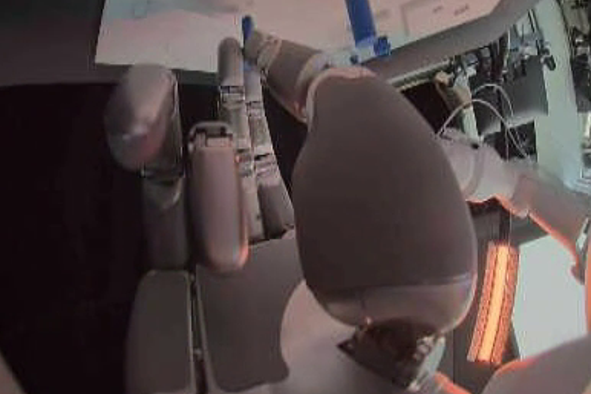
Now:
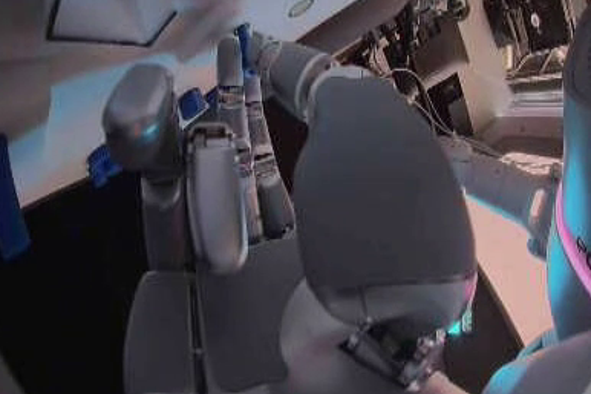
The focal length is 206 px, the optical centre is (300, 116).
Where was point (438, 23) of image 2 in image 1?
[524, 66]
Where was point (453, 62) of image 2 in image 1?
[534, 109]
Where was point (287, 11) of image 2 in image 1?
[453, 10]
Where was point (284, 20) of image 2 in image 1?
[448, 15]
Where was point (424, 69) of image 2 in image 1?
[505, 109]
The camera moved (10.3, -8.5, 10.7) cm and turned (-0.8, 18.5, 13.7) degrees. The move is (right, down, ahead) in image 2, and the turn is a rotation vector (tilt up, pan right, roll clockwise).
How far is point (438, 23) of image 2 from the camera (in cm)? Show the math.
In image 1: (524, 66)
Lens distortion: too large to triangulate
Depth by eye ≈ 123.6 cm
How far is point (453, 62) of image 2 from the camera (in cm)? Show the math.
In image 1: (534, 109)
Lens distortion: too large to triangulate
Depth by eye ≈ 119.8 cm
